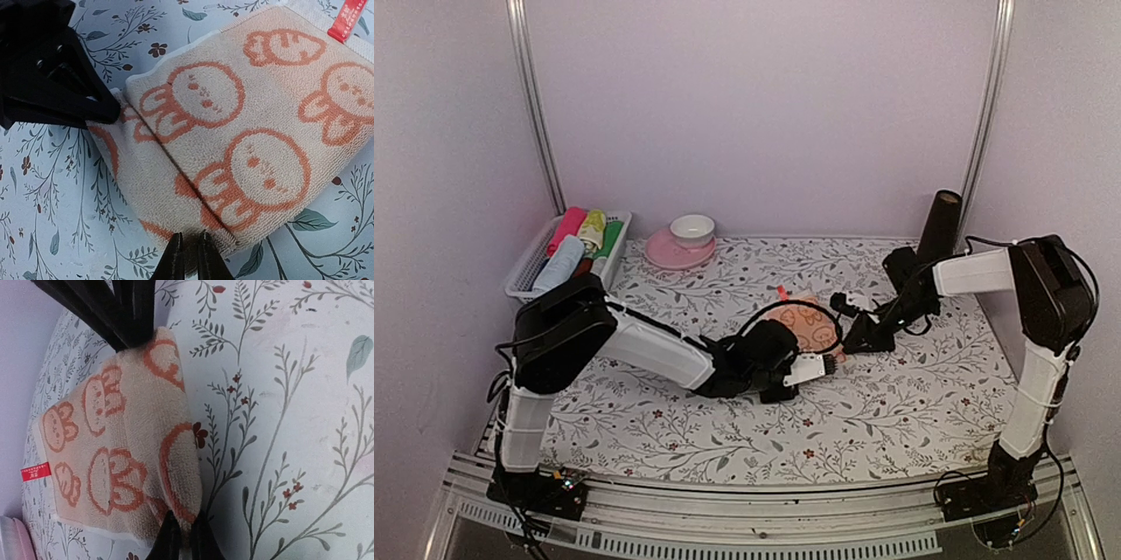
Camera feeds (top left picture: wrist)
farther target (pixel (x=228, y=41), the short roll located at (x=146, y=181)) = pixel (x=228, y=41)
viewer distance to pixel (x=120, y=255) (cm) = 11.5
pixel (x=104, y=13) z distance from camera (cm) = 18.6
